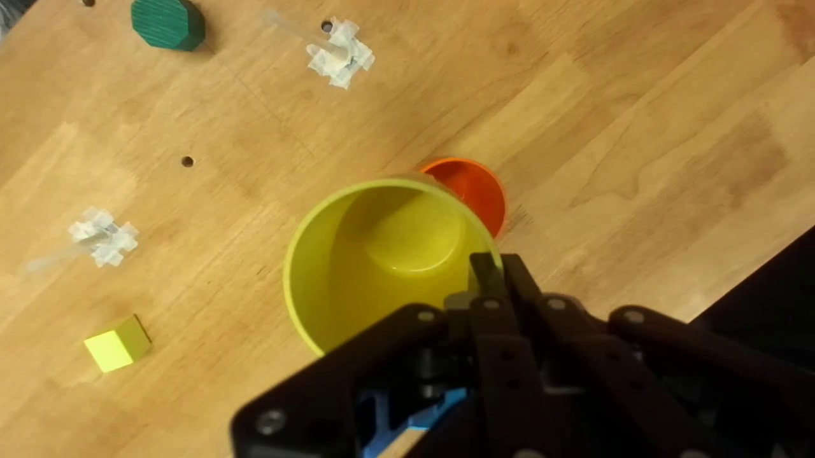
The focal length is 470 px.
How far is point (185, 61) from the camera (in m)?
0.37
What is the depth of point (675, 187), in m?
0.44
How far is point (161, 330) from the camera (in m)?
0.43
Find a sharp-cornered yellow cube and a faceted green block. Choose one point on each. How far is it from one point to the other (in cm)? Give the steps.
Sharp-cornered yellow cube: at (118, 345), depth ≈ 40.0 cm
Faceted green block: at (166, 23), depth ≈ 32.3 cm
Difference in the image plane ≈ 25.4 cm
Depth difference = 40.0 - 32.3 = 7.7 cm
Distance = √(difference in the image plane² + depth difference²) = √(25.4² + 7.7²) = 26.5 cm
